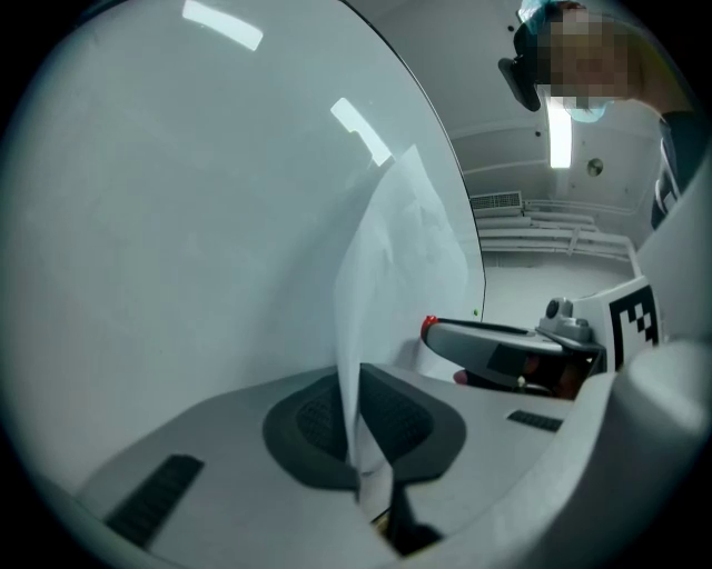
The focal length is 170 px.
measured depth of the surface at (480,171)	1.409 metres.
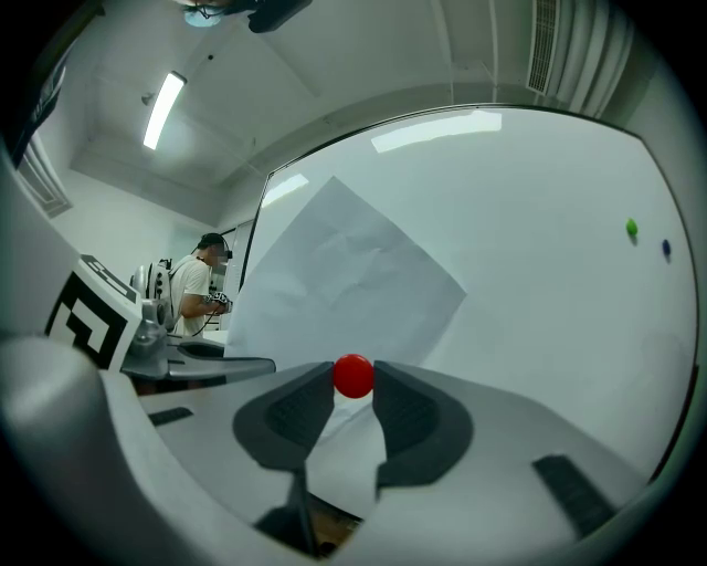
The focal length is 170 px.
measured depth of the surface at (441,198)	0.213 metres.
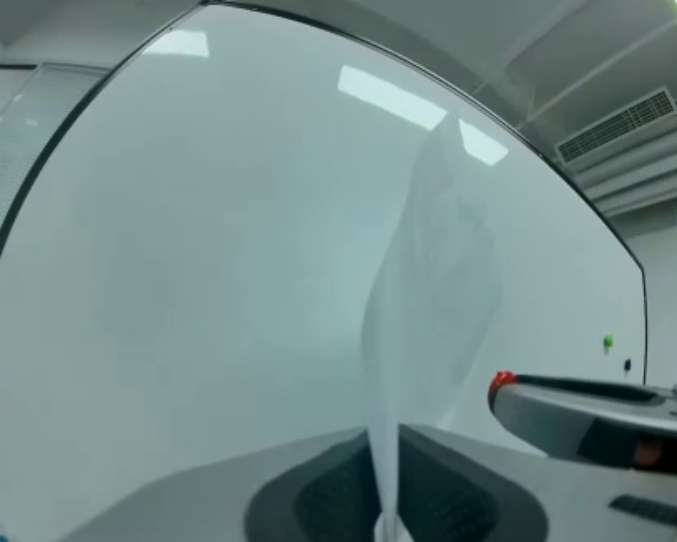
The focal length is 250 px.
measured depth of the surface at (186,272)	0.185 metres.
